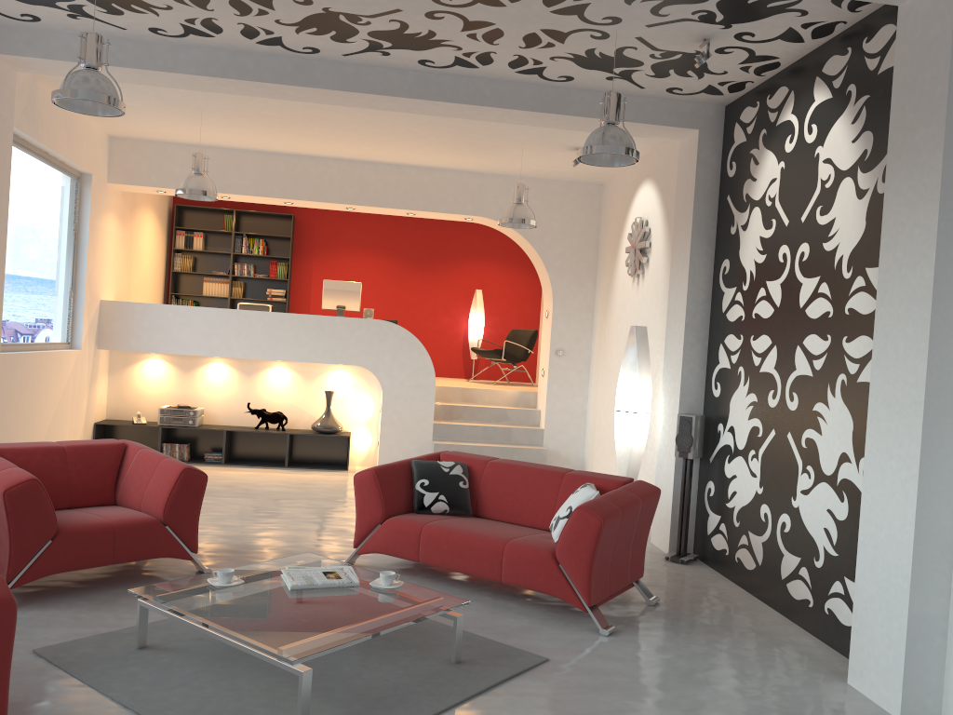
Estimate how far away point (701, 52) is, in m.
5.036
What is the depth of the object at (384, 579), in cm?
412.3
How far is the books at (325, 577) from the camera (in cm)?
414.5
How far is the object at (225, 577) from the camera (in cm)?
398.1
